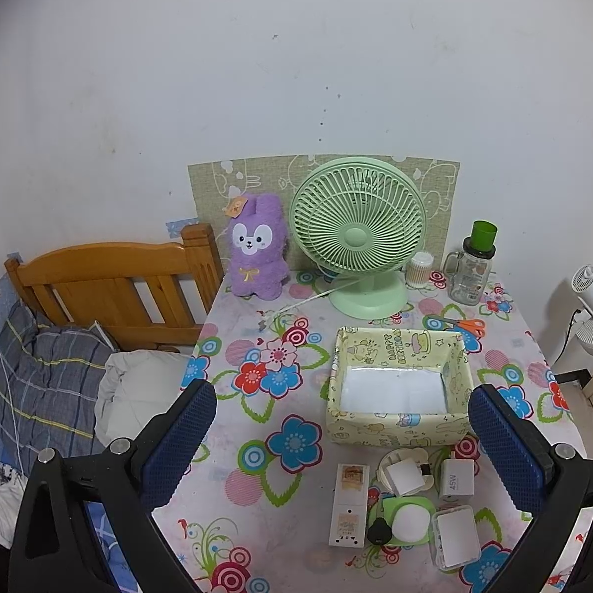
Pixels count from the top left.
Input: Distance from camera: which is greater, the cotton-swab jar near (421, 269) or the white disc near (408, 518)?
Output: The cotton-swab jar
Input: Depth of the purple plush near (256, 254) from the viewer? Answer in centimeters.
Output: Around 61.4 cm
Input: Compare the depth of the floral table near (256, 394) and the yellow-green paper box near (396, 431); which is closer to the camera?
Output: The yellow-green paper box
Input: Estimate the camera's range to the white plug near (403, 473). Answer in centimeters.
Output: Around 35.1 cm
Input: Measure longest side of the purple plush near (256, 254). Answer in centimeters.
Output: Around 22.7 cm
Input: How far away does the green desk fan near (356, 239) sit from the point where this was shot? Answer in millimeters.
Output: Around 461 mm
